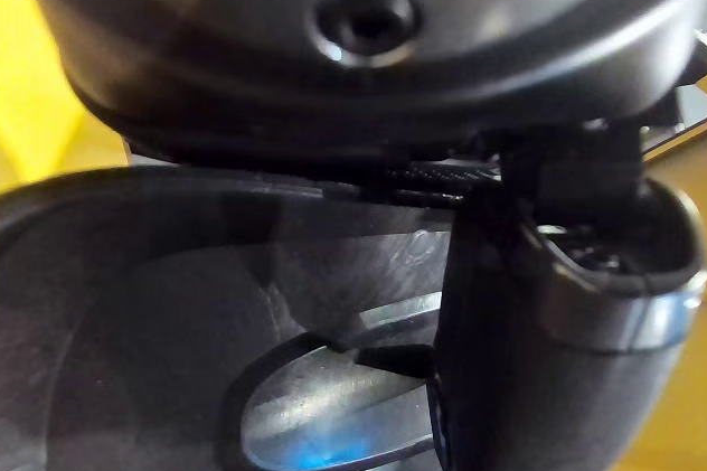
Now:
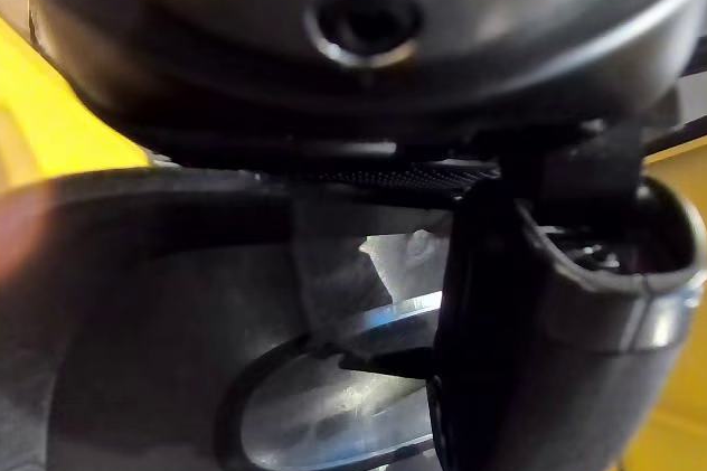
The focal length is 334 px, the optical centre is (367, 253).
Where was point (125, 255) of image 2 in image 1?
on the gripper
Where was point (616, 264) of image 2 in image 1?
on the gripper
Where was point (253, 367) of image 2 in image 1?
on the gripper
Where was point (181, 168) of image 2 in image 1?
on the gripper
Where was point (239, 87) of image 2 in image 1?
on the gripper
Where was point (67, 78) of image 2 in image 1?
on the gripper
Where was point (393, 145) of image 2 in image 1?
on the gripper
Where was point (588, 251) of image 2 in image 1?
on the gripper
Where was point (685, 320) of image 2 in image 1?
on the gripper
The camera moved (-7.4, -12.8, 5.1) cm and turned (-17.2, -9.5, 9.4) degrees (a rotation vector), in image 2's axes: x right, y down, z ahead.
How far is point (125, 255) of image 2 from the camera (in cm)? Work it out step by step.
In image 1: it moves with the camera, so can't triangulate
Depth by eye ≈ 6.5 cm
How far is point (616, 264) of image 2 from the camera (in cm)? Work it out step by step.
In image 1: it moves with the camera, so can't triangulate
Depth by eye ≈ 4.9 cm
